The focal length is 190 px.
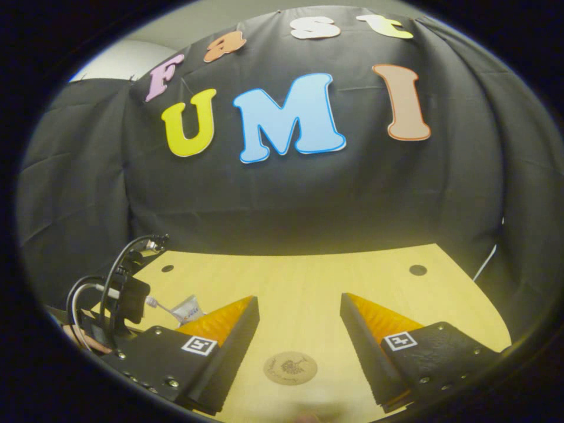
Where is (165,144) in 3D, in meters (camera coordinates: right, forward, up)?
(-0.553, 0.717, 0.357)

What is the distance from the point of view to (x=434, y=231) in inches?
18.86

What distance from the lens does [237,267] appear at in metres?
0.592

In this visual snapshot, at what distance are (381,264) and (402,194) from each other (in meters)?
0.247

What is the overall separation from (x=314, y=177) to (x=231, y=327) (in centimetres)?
52.9

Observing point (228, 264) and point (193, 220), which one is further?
point (193, 220)

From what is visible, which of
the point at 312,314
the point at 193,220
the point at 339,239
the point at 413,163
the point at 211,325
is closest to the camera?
the point at 211,325

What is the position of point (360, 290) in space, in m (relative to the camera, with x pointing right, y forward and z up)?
(0.182, 0.381, -0.211)

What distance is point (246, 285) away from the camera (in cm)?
47.8

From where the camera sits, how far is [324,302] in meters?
0.362

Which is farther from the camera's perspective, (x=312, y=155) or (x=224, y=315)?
(x=312, y=155)

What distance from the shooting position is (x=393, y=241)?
0.542 meters

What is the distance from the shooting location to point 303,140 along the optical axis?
54.0 centimetres

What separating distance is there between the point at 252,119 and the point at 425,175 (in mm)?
602

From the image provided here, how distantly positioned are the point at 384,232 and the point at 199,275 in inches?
24.65

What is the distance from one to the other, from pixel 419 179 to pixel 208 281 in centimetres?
73.0

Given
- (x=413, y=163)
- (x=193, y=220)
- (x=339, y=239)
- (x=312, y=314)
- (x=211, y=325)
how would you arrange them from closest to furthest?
(x=211, y=325) < (x=312, y=314) < (x=413, y=163) < (x=339, y=239) < (x=193, y=220)

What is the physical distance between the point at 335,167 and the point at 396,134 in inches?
8.70

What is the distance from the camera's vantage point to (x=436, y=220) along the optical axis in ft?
1.527

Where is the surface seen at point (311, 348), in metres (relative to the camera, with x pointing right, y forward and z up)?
(0.045, 0.240, -0.265)

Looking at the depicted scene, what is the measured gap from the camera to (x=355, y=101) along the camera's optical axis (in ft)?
1.428

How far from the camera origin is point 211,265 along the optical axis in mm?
618

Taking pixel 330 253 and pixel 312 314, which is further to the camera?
pixel 330 253
